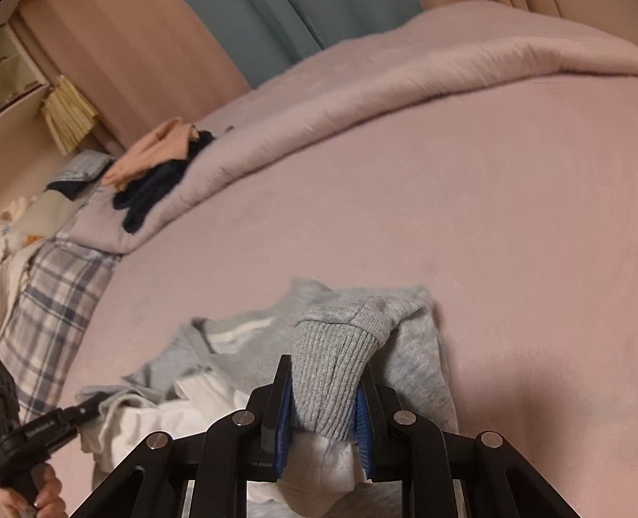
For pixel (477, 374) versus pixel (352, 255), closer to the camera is pixel (477, 374).
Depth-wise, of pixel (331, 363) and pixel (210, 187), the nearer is pixel (331, 363).
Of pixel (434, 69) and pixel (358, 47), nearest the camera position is pixel (434, 69).
